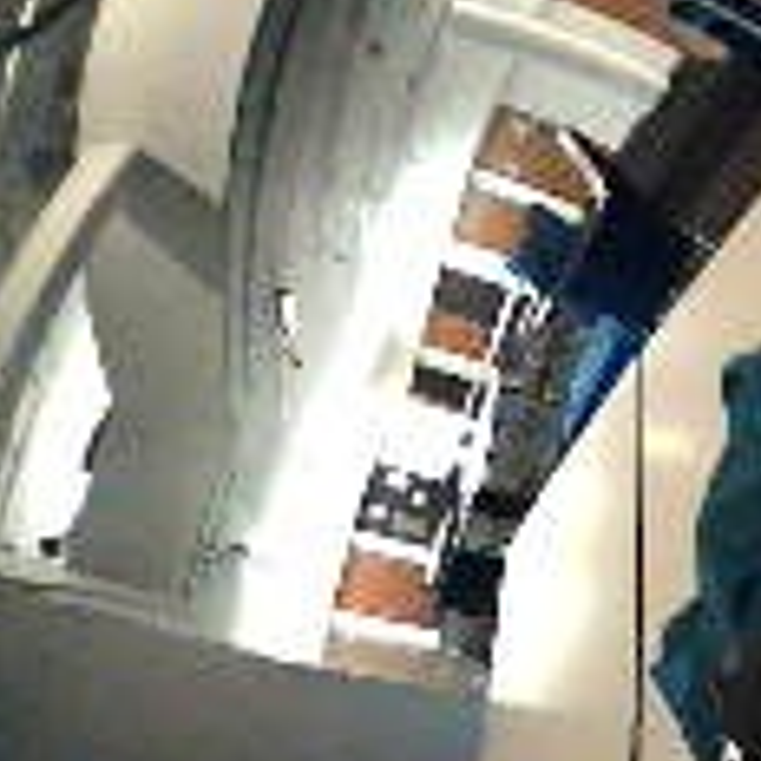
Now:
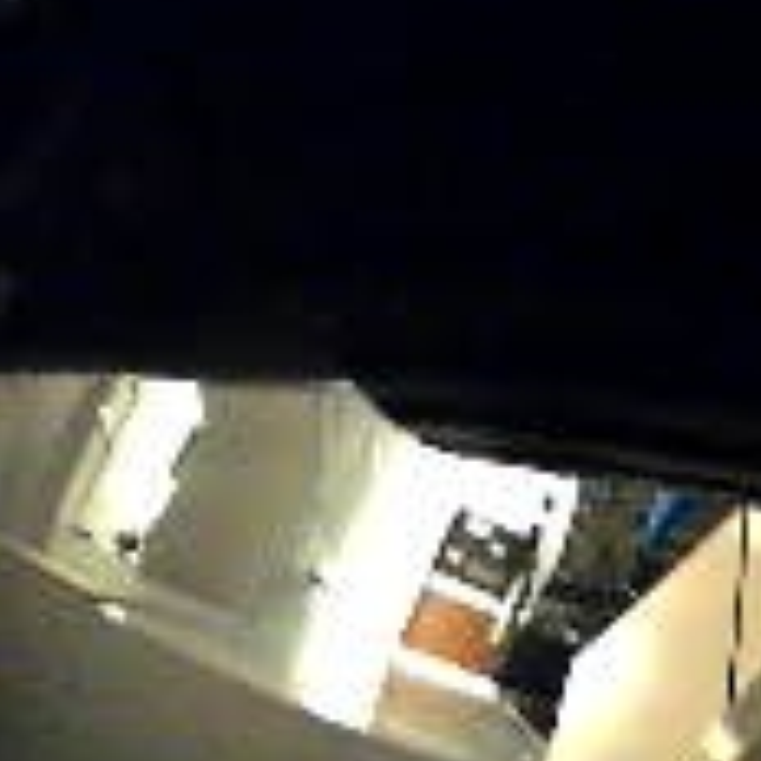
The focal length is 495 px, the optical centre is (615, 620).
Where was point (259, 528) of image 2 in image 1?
[179, 506]
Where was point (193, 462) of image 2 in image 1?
[103, 454]
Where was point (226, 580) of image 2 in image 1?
[155, 569]
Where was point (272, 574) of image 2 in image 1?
[199, 552]
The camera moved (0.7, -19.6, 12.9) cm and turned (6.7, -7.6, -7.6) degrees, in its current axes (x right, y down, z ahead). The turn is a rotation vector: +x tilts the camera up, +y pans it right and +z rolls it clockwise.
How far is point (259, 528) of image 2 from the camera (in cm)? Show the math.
Match in image 1: (179, 506)
Lens distortion: too large to triangulate
Depth by eye: about 298.1 cm
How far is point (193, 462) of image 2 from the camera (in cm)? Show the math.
Match in image 1: (103, 454)
Lens distortion: too large to triangulate
Depth by eye: about 280.1 cm
